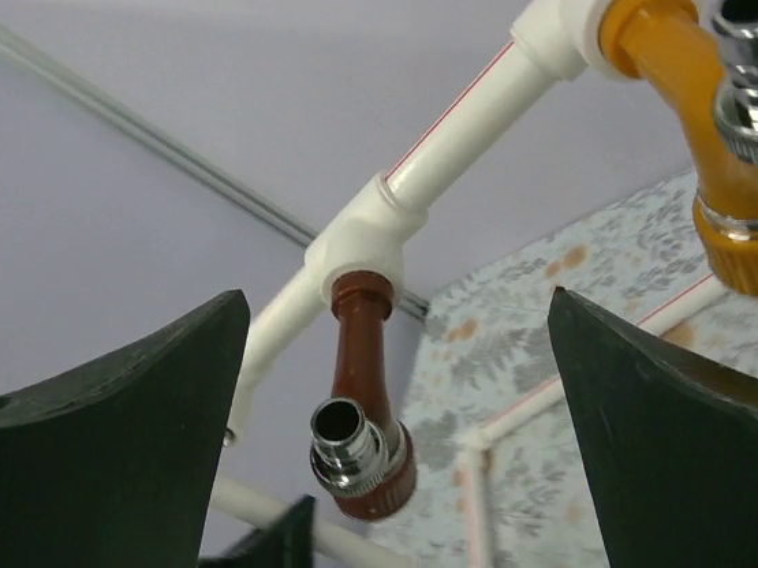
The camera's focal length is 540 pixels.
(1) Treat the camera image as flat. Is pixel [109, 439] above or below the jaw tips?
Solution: In the camera image, pixel [109, 439] is below the jaw tips.
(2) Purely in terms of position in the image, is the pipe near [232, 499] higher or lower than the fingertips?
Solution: The pipe near [232, 499] is lower in the image.
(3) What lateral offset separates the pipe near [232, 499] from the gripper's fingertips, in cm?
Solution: 13 centimetres to the left, roughly.
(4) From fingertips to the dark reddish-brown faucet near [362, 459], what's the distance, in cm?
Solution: I'd put it at 4 centimetres.
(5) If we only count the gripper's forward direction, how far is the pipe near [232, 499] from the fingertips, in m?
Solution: Around 0.03 metres forward.
